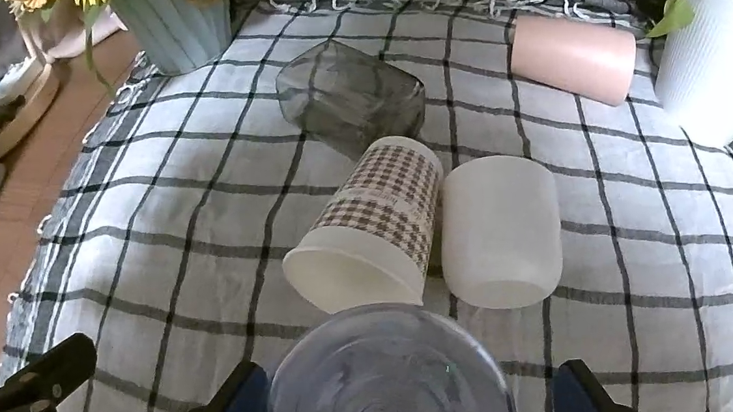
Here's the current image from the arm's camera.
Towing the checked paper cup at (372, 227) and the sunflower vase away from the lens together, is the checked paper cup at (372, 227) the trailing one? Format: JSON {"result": "yes"}
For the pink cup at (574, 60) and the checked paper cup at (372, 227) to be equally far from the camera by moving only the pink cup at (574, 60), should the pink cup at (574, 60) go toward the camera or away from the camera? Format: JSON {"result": "toward the camera"}
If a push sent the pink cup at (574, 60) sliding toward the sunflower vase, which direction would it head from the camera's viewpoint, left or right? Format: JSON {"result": "left"}
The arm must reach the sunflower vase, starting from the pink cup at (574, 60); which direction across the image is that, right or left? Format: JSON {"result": "left"}
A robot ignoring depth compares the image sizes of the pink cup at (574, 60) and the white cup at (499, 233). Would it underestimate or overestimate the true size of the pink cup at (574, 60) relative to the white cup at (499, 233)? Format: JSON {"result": "underestimate"}
